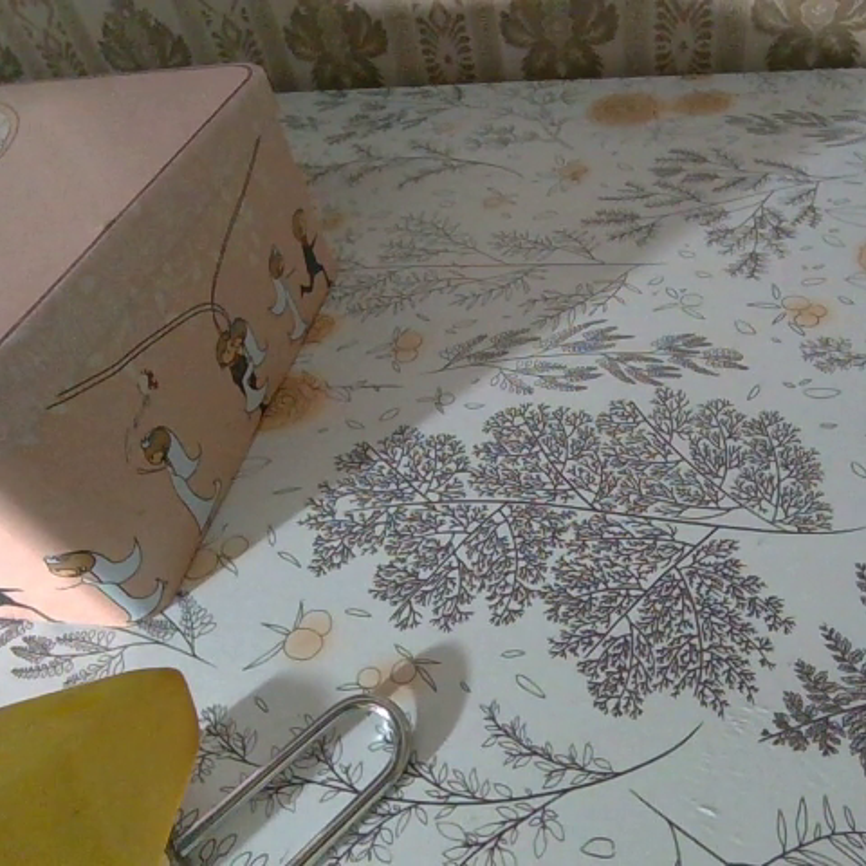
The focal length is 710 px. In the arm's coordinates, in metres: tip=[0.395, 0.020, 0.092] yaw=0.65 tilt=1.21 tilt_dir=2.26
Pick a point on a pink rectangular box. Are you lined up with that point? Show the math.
Pink rectangular box: at (98, 305)
Where the gripper would land, going straight down: (587, 850)
Gap right in the image ≈ -0.110 m
Gap up in the image ≈ 0.106 m
Image right, in the arm's axes = (cos(yaw), sin(yaw)) = (cos(0.65), sin(0.65)) = (0.796, 0.605)
Image up, in the arm's axes = (-sin(yaw), cos(yaw)) = (-0.605, 0.796)
Move = gap right × image right + gap up × image up = -0.110 × (0.796, 0.605) + 0.106 × (-0.605, 0.796) = (-0.152, 0.018) m
Target = tip + move = (0.395, 0.020) + (-0.152, 0.018) = (0.243, 0.038) m
Distance to move = √((-0.152)² + 0.018²) = 0.153 m
Lined up (within 0.02 m)? 0.153 ≥ 0.02, so no
